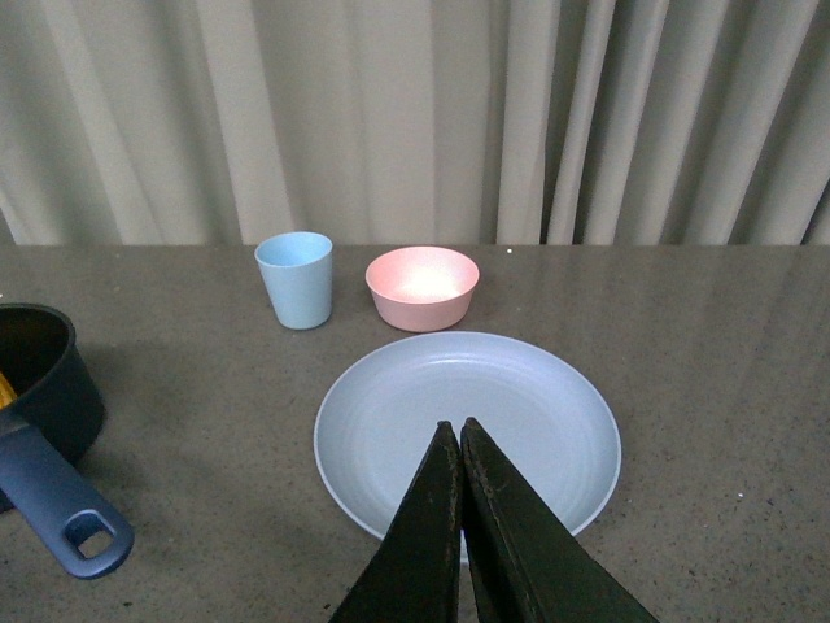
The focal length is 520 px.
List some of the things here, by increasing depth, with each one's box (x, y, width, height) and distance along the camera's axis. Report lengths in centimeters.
- dark blue pan: [0, 304, 134, 275], 37.1 cm
- yellow object: [0, 373, 17, 36], 40.9 cm
- white plate: [314, 332, 307, 207], 41.3 cm
- light blue cup: [255, 231, 78, 99], 48.4 cm
- pink bowl: [366, 247, 114, 85], 59.4 cm
- white curtain: [0, 0, 830, 244], 62.0 cm

